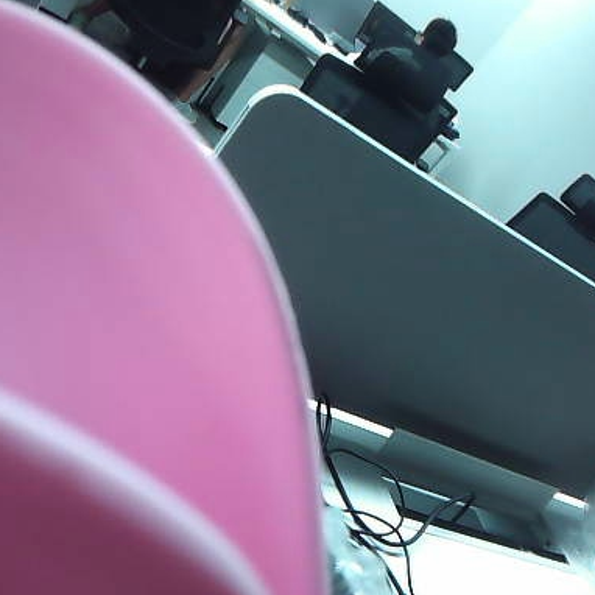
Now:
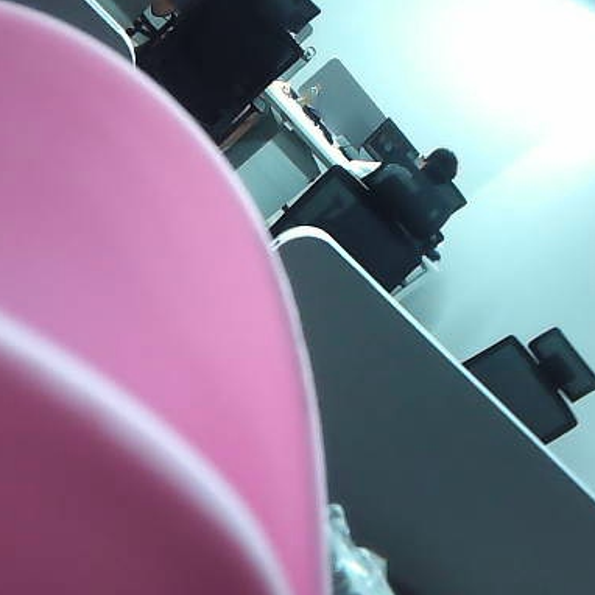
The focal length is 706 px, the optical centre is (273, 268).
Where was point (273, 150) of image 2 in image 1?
[267, 62]
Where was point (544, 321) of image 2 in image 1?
[572, 171]
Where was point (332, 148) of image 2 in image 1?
[326, 47]
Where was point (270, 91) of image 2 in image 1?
[249, 0]
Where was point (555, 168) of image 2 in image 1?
[559, 14]
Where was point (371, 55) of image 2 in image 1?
out of view
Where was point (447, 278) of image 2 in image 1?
[470, 152]
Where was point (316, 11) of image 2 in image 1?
out of view
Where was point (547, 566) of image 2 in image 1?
[591, 381]
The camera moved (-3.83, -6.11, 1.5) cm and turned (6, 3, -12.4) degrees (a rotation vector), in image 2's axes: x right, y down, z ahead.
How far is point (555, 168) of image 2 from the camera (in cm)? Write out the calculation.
In image 1: (559, 14)
Lens distortion: small
Corrected for the turn = (559, 14) rotated by (-6, -3, 12.4) degrees = (548, 158)
Parallax in y = 158 − 168 = -10 px
Pixels from centre = 158 − 268 = -110 px
Depth = (focal length × move down − pixels from centre × move ahead) ÷ parallax = (706 × (-6.11) − (-110) × 1.5) ÷ (-10) = (-4313.66 − (-165)) ÷ (-10) = -4148.66 ÷ (-10) = 414.9 cm
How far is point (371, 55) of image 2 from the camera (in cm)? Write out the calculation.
In image 1: out of view, so can't triangulate
Depth by eye ≈ 421.8 cm
